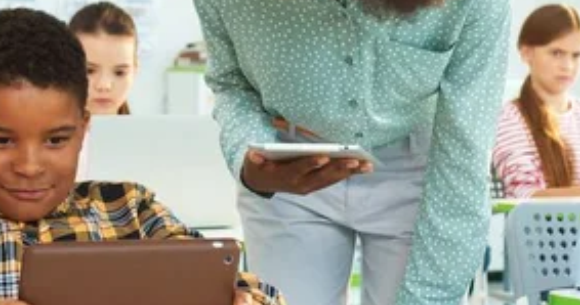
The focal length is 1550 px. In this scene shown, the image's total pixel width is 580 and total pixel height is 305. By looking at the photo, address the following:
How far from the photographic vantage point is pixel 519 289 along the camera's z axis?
3058 mm

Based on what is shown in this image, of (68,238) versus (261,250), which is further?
(261,250)

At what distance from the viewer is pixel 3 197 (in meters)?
2.00

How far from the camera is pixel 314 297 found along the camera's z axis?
238cm

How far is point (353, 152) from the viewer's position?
6.80ft

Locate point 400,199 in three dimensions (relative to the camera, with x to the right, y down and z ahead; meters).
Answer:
(0.17, 0.07, 2.36)

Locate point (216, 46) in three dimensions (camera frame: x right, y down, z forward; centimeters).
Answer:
(-11, -17, 240)

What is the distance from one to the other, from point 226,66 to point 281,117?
0.12 metres

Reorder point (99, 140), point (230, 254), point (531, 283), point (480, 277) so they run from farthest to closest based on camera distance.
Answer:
point (480, 277) → point (99, 140) → point (531, 283) → point (230, 254)

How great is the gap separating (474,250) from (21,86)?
0.73 meters

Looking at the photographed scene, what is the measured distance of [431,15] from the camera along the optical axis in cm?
221

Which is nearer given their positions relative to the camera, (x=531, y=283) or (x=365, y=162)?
(x=365, y=162)

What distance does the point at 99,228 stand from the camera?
2.09 meters

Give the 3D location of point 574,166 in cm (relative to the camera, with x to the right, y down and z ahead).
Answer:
(91, 5, 502)

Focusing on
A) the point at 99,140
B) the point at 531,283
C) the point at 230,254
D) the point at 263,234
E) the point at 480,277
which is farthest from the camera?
the point at 480,277

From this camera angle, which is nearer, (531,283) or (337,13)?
(337,13)

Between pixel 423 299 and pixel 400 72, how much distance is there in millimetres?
337

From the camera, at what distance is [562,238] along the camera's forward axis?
306 cm

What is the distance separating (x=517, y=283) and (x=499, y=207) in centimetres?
132

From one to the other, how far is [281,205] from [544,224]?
2.67 ft

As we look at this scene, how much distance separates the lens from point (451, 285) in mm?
2307

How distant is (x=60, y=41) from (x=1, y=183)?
225 mm

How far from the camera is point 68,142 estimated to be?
2.06 metres
